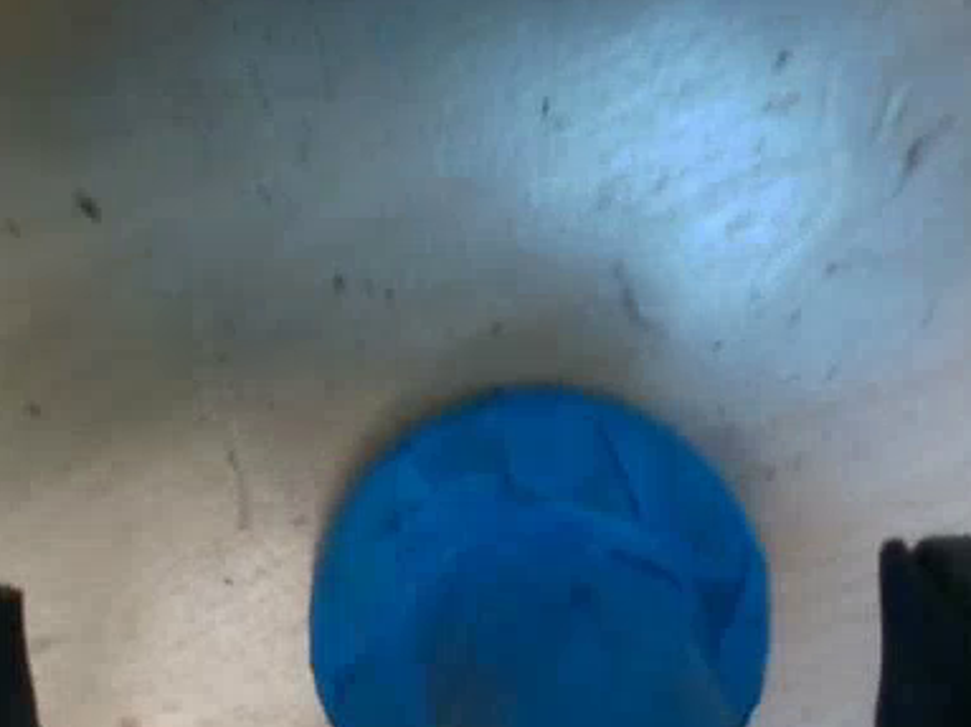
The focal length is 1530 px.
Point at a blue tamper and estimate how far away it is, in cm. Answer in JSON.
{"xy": [538, 596], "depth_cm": 13.8}
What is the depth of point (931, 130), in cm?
16.8
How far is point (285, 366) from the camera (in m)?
0.169
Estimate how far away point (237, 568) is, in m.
0.174
